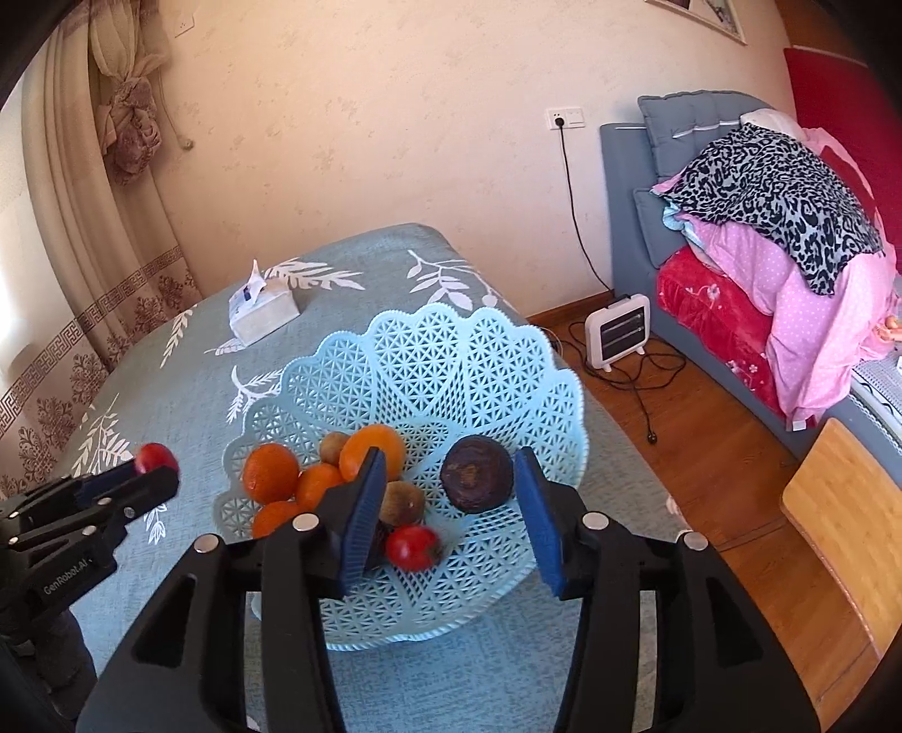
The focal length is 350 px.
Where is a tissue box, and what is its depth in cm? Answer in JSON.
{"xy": [255, 319], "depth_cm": 40.2}
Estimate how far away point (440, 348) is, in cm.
24.2
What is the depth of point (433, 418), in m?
0.237
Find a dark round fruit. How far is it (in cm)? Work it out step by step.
Position in the image: (477, 469)
Edge pixels: (465, 437), (489, 510)
Size in pixels = √((489 − 465)² + (510 − 437)²) = 77 px
Physical size ≈ 4.0 cm
Distance = focal length × physical size / size in pixels = 350 × 4.0 / 77 = 18.2 cm
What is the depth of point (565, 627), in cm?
11.2
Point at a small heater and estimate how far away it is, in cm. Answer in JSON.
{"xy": [618, 329], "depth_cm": 119.0}
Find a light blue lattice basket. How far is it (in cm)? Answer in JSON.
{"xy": [437, 375], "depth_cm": 24.3}
